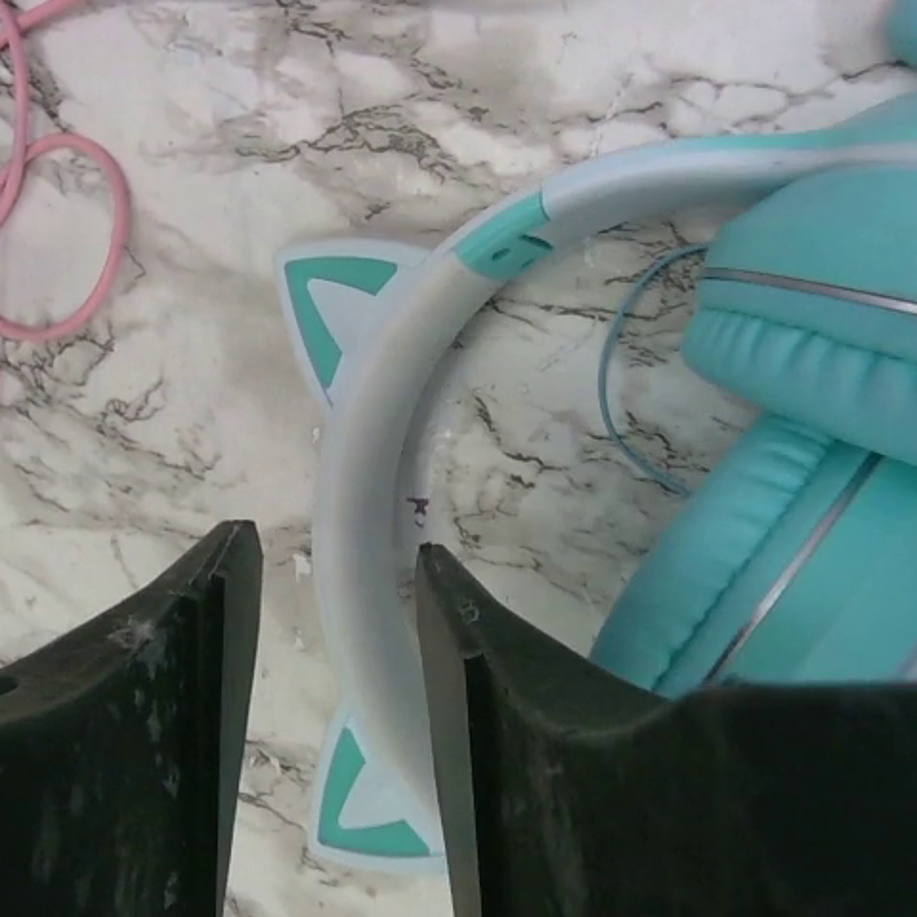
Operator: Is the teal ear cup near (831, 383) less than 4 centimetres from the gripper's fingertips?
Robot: Nope.
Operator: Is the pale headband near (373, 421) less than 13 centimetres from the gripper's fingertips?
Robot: Yep.
